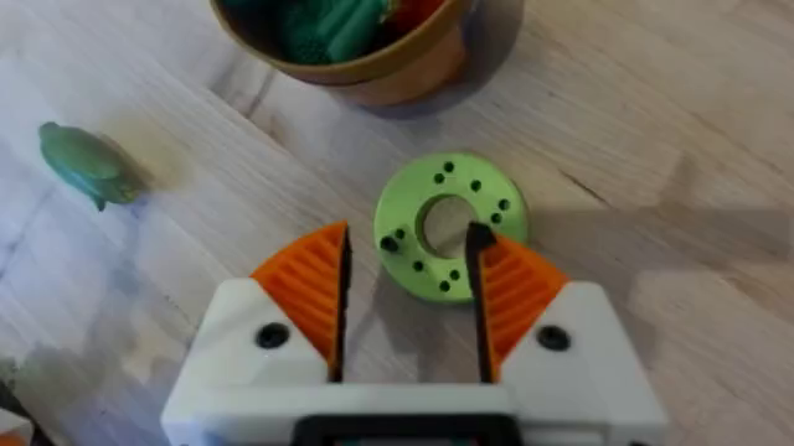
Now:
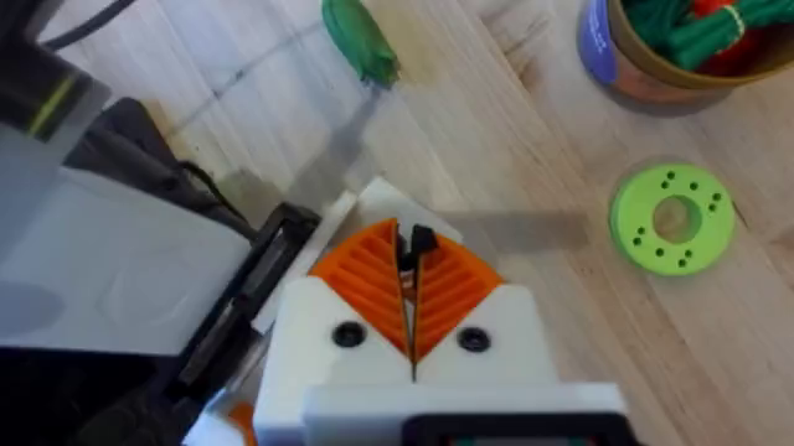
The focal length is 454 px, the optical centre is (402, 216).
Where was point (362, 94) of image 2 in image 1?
[126, 220]
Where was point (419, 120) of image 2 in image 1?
[185, 225]
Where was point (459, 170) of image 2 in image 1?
[241, 264]
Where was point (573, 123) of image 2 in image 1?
[343, 160]
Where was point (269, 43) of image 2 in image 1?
[31, 204]
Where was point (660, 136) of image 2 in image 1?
[447, 134]
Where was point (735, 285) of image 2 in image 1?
[621, 287]
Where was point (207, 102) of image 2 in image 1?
out of view
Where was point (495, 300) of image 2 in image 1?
moved
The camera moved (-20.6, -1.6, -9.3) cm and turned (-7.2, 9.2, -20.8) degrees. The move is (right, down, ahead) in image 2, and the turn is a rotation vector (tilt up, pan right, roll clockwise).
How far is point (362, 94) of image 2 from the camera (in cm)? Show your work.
Same point in image 1: (126, 220)
Lens distortion: small
Corrected for the turn = (126, 220) rotated by (7.2, -9.2, 20.8) degrees = (39, 33)
Parallax in x = 39 − 362 = -323 px
Pixels from centre = 39 − 402 = -363 px
Depth = (focal length × move right − pixels from centre × move ahead) ÷ parallax = (454 × (-20.6) − (-363) × (-9.3)) ÷ (-323) = (-9352.4 − 3375.9) ÷ (-323) = -12728.3 ÷ (-323) = 39.4 cm
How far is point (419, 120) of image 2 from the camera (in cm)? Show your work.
Same point in image 1: (185, 225)
Lens distortion: small
Corrected for the turn = (185, 225) rotated by (7.2, -9.2, 20.8) degrees = (107, 66)
Parallax in x = 107 − 419 = -312 px
Pixels from centre = 107 − 402 = -295 px
Depth = (focal length × move right − pixels from centre × move ahead) ÷ parallax = (454 × (-20.6) − (-295) × (-9.3)) ÷ (-312) = (-9352.4 − 2743.5) ÷ (-312) = -12095.9 ÷ (-312) = 38.8 cm
